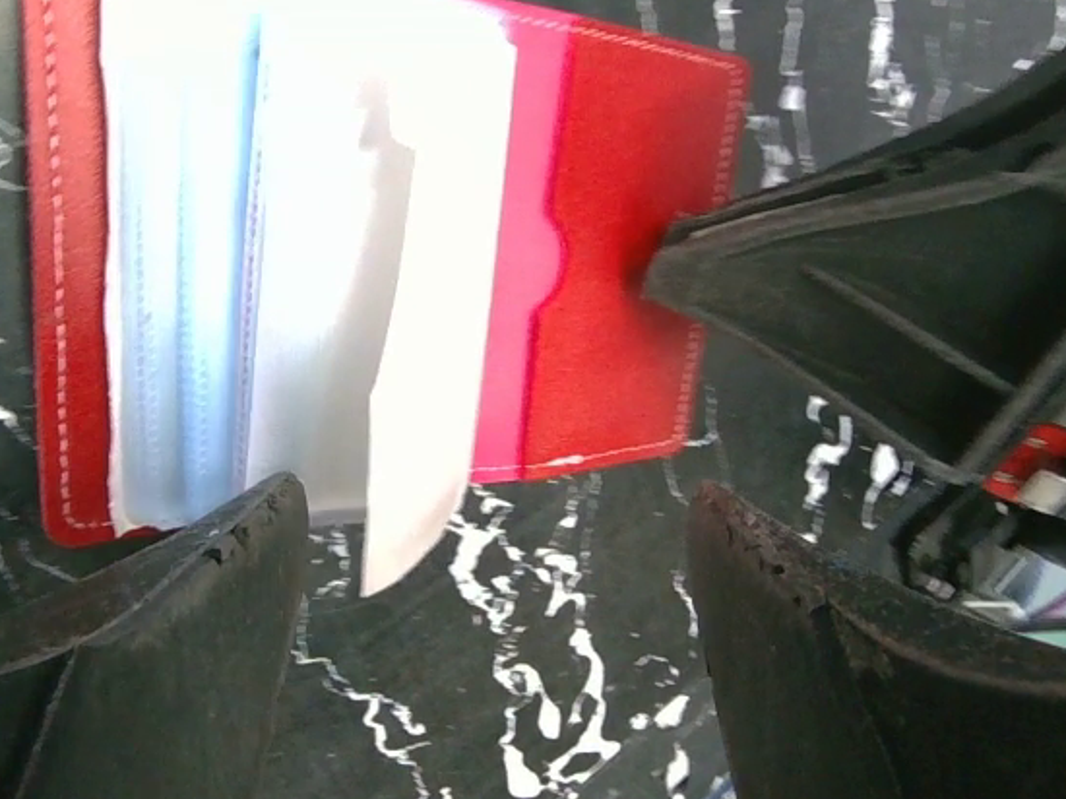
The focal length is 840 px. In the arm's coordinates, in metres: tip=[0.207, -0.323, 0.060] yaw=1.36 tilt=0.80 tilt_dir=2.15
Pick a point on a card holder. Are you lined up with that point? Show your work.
Card holder: pixel (627, 113)
Going straight down, the gripper lands at: (406, 440)
Error right in the image ≈ 0.063 m
Error up in the image ≈ 0.064 m
Image right, in the arm's axes = (cos(yaw), sin(yaw)) = (cos(1.36), sin(1.36)) = (0.209, 0.978)
Image up, in the arm's axes = (-sin(yaw), cos(yaw)) = (-0.978, 0.209)
Move = error right × image right + error up × image up = 0.063 × (0.209, 0.978) + 0.064 × (-0.978, 0.209) = (-0.049, 0.075) m
Target = tip + move = (0.207, -0.323) + (-0.049, 0.075) = (0.158, -0.248) m
Length of the move = √((-0.049)² + 0.075²) = 0.090 m
Lined up (within 0.02 m)? 0.090 ≥ 0.02, so no
